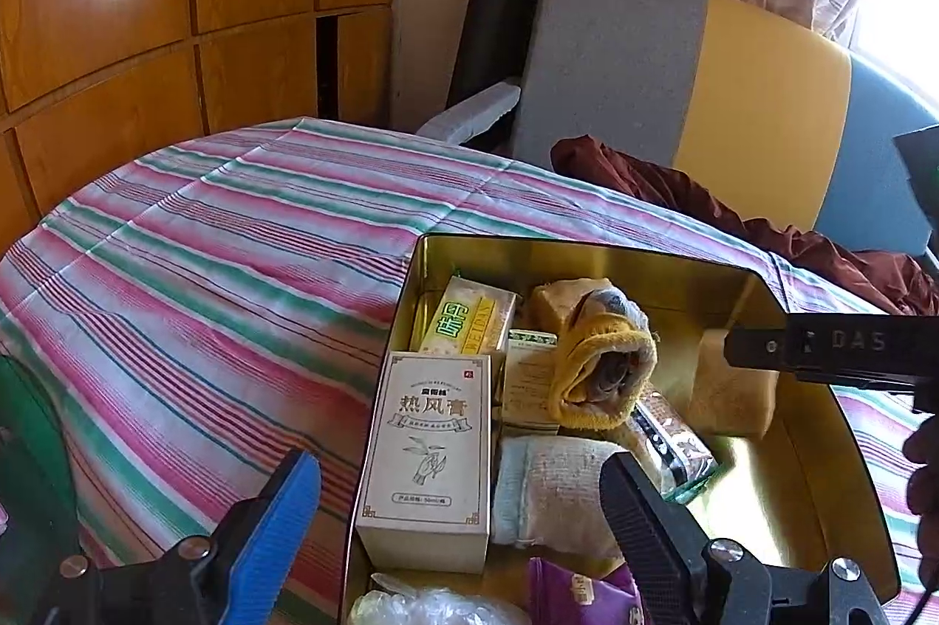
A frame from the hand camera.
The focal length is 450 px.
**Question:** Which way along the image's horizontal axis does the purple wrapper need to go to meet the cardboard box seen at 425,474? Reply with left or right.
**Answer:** left

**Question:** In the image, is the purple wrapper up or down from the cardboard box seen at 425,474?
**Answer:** down

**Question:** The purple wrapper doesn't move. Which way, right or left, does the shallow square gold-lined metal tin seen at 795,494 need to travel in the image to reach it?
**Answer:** left

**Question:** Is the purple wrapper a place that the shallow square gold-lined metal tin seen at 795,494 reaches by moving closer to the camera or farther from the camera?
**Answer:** closer

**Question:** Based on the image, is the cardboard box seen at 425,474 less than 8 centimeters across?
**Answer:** yes

